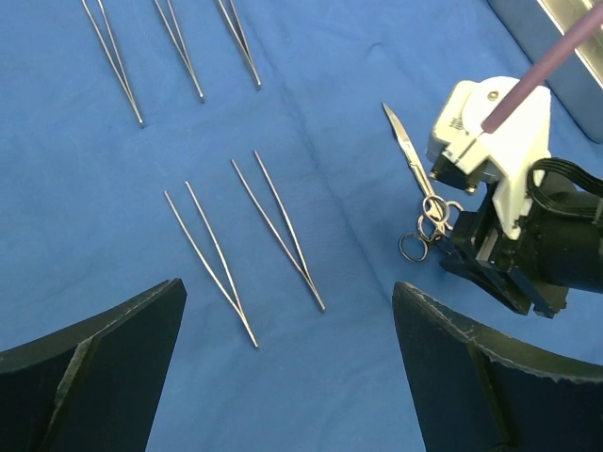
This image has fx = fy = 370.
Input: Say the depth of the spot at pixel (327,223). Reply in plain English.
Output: The spot at pixel (327,223) appears at a camera distance of 30.2 cm.
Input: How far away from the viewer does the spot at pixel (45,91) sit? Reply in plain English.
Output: The distance from the camera to the spot at pixel (45,91) is 26.1 cm.
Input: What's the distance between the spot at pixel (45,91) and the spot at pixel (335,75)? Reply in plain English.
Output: The 3D distance between the spot at pixel (45,91) and the spot at pixel (335,75) comes to 22.8 cm.
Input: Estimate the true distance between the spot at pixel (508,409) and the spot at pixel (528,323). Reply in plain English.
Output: Measured point to point, the spot at pixel (508,409) and the spot at pixel (528,323) are 32.5 cm apart.
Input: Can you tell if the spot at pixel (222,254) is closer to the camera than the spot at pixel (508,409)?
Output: No.
